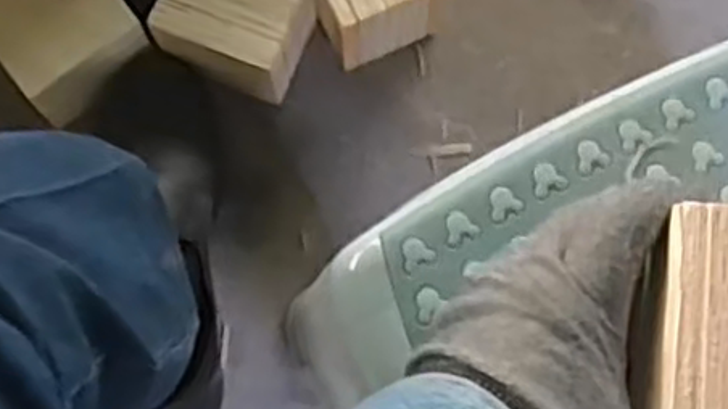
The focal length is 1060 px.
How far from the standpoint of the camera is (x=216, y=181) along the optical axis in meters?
0.794

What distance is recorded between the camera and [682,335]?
38.9 centimetres

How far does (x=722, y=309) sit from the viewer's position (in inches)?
15.41

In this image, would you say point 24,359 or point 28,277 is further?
point 28,277

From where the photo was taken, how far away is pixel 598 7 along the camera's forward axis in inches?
32.91

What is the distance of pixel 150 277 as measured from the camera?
0.639 m

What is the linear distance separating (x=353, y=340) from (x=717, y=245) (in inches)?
6.63

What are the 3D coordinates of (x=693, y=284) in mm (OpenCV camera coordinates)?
(123, 30, 394)

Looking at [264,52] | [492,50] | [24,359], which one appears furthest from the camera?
[492,50]

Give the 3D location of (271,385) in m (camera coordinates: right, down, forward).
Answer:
(-0.068, 0.133, 0.781)

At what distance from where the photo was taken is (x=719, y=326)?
0.390 metres

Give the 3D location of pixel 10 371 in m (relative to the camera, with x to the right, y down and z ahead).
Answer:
(-0.123, 0.058, 0.370)

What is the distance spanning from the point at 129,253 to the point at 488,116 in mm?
324

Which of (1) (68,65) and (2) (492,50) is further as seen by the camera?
(2) (492,50)

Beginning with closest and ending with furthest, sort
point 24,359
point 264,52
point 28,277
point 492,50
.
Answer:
1. point 24,359
2. point 28,277
3. point 264,52
4. point 492,50

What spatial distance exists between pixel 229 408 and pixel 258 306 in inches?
3.00

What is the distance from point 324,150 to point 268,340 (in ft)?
0.496

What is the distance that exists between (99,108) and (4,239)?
0.347 metres

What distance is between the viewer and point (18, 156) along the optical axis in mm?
563

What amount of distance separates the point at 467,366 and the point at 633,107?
18.1 cm

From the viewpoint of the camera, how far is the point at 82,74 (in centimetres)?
76.5

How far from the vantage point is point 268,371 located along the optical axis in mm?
782

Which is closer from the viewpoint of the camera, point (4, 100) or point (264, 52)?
point (264, 52)
